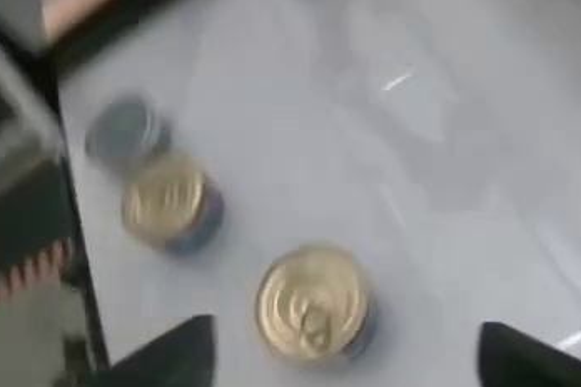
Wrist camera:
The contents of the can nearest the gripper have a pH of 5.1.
Operator: Estimate the distance from the fingertips to the gold can at (313, 304).
Robot: approximately 11.2 inches
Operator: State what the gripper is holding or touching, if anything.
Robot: The gripper does not appear to be holding or touching anything.
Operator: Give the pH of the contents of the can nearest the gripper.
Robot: pH 5.1
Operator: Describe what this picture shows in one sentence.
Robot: A blurry view from above shows two gold-topped cans and a grey-topped round container on a shiny pale surface, with dark gripper tips at the bottom edge.
